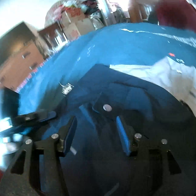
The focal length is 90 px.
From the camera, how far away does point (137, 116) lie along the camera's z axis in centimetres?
16.2

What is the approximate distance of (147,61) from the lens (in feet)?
0.83

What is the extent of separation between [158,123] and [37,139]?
279 millimetres

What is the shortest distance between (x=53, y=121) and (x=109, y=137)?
15.2cm

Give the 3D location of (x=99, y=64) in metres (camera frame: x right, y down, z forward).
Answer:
(0.008, -0.118, 0.314)

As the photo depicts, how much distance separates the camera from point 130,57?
0.950 ft

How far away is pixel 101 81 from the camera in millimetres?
255

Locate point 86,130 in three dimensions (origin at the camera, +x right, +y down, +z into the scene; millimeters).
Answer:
(-22, 64, 175)

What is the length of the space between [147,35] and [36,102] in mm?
669

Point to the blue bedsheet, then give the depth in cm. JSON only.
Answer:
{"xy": [119, 45], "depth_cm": 37.5}

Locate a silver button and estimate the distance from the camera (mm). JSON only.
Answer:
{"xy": [107, 107], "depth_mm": 190}

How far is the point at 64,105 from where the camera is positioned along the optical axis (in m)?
0.24

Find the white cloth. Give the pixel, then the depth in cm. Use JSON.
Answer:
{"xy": [172, 75], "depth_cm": 17.5}

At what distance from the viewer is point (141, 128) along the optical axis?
5.70 inches

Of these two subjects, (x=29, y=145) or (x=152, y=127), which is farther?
(x=152, y=127)

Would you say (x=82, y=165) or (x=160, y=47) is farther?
(x=160, y=47)

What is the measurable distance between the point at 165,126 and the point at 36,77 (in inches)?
22.95

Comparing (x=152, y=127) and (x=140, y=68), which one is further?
(x=140, y=68)

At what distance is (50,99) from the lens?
0.27 meters

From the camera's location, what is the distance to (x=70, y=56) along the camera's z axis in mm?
432
